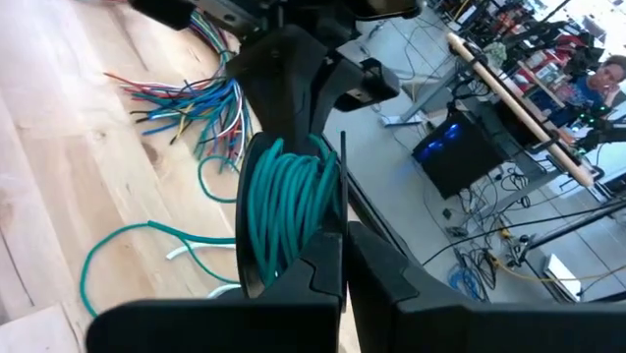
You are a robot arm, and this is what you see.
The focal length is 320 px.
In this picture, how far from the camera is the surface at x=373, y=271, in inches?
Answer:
2.8 in
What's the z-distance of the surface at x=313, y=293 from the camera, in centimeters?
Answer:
6.0 cm
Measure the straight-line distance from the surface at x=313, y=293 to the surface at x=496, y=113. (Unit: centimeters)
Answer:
250.9 cm
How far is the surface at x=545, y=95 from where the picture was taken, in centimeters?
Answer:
200.7 cm
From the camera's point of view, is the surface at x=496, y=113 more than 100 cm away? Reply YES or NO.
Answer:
YES
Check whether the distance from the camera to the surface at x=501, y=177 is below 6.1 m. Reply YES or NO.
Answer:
YES
